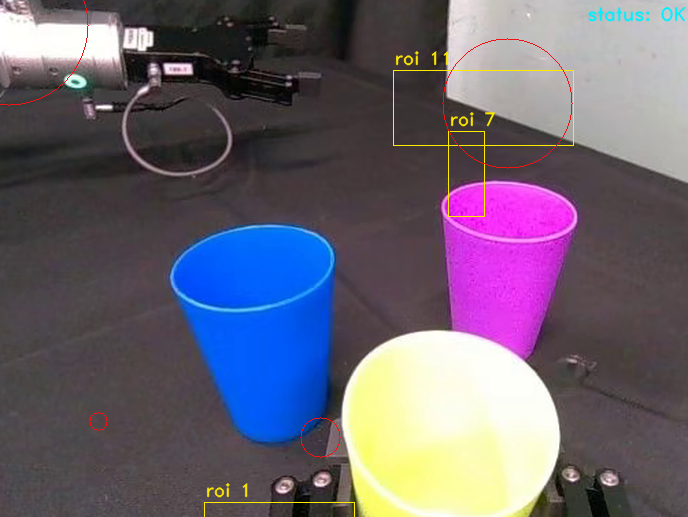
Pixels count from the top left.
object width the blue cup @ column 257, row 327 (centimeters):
5.3
